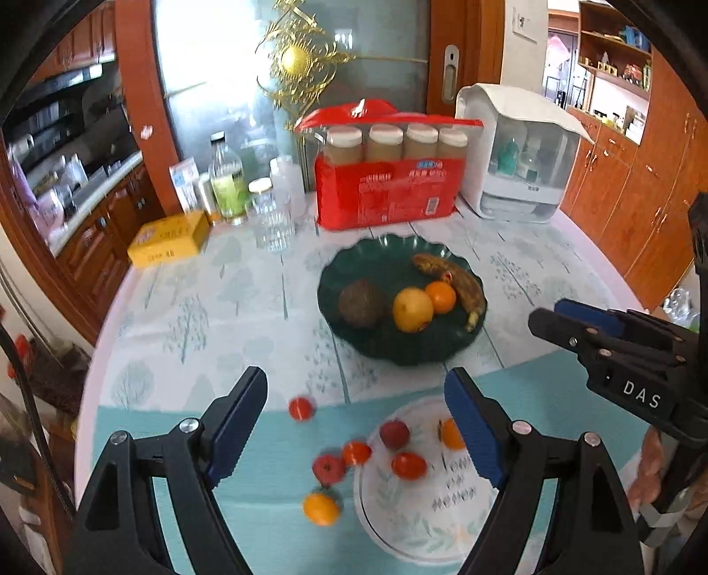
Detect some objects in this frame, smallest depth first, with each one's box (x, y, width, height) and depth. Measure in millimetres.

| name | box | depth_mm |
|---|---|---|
| small orange fruit | [303, 493, 38, 33] | 198 |
| white round plate | [354, 396, 143, 169] | 204 |
| red cherry tomato | [312, 454, 34, 33] | 225 |
| red cherry tomato | [391, 452, 36, 29] | 225 |
| red cherry tomato | [342, 441, 30, 25] | 240 |
| small orange fruit | [439, 418, 27, 32] | 241 |
| red cherry tomato | [379, 419, 32, 31] | 248 |
| red cherry tomato | [288, 397, 26, 24] | 272 |
| small orange fruit | [392, 287, 42, 46] | 321 |
| small orange fruit | [425, 281, 32, 33] | 349 |
| red plastic cup package | [295, 100, 188, 130] | 391 |
| clear glass jar | [246, 177, 49, 75] | 435 |
| dark green scalloped plate | [317, 234, 169, 132] | 437 |
| yellow box | [127, 211, 83, 57] | 446 |
| white storage box | [455, 84, 137, 138] | 448 |
| green labeled bottle | [209, 132, 40, 93] | 468 |

